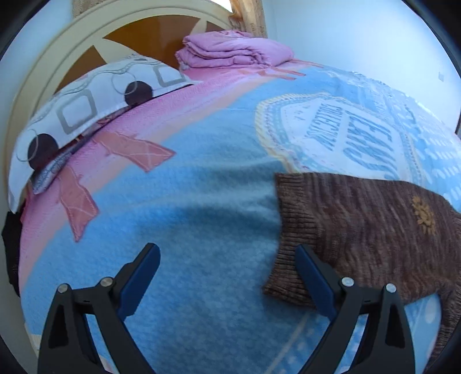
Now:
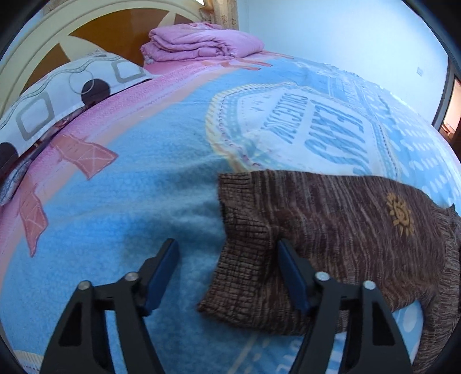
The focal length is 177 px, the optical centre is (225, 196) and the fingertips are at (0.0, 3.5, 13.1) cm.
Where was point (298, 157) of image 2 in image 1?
[338, 163]
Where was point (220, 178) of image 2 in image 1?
[277, 177]
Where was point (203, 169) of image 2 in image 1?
[262, 169]
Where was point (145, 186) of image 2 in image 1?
[209, 180]
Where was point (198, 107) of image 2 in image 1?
[245, 114]
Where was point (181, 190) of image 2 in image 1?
[243, 185]
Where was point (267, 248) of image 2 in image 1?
[316, 236]
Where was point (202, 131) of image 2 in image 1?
[254, 136]
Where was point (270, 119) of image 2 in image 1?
[311, 128]
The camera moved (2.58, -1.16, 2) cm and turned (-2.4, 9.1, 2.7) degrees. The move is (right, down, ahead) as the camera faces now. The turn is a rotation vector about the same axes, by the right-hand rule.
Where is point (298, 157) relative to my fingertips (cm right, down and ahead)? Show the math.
Match in image 1: (338, 163)
Lens distortion: too large to triangulate
Depth by eye ≈ 16.7 cm
Right of the camera ≈ 7.4 cm
Down from the camera ≈ -4.0 cm
From the fingertips = (right, down, depth) - fingertips = (7.4, -4.0, 16.7) - (0.0, 3.5, 13.1) = (7.4, -7.5, 3.6) cm
Between the fingers? no
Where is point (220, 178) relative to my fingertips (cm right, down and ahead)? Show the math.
Match in image 1: (277, 177)
Lens distortion: small
Corrected for the turn = (277, 177) rotated by (2.4, -9.1, -2.7) degrees = (247, 168)
Shift in x = 247 - 220 = 27 px
Pixels from centre = 247 - 225 = 22 px
Depth = (focal length × move right - pixels from centre × move ahead) / shift = (177 × 2.58 - 22 × 2) / 27 = (456.66 - 44) / 27 = 412.66 / 27 = 15.3 cm
Right of the camera = (x - centre x) × depth / focal length = (220 - 225) × 15.3 / 177 = -0.4 cm
Down from the camera = (y - centre y) × depth / focal length = (178 - 196) × 15.3 / 177 = -1.6 cm
From the fingertips = (right, down, depth) - fingertips = (-0.4, -1.6, 15.3) - (0.0, 3.5, 13.1) = (-0.4, -5.1, 2.2) cm
Between the fingers? no
